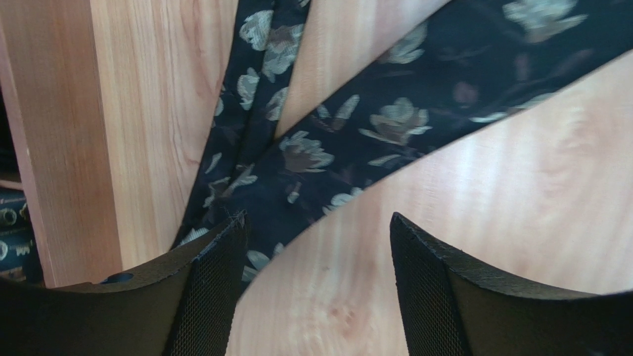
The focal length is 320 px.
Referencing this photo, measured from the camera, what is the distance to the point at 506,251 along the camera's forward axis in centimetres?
18.7

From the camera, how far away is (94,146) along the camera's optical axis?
18.6 cm

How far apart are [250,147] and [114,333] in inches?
5.30

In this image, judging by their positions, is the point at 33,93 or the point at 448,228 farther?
the point at 448,228

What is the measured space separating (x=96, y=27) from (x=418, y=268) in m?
0.20

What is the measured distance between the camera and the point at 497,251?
0.19 meters

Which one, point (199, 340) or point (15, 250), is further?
point (15, 250)

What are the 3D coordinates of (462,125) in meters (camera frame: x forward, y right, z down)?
(0.161, 0.071, -0.028)

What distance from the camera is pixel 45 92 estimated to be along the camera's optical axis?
0.500 ft

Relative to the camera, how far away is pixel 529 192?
175 mm

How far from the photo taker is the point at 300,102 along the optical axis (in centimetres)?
17.4

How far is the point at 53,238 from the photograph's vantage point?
16.7cm

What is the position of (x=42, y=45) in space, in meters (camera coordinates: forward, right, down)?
(0.149, -0.130, -0.064)

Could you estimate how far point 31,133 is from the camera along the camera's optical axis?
0.15 m

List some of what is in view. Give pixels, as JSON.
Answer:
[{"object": "tie", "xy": [386, 126]}]

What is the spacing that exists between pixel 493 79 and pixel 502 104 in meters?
0.01

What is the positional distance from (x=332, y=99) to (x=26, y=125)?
5.65 inches
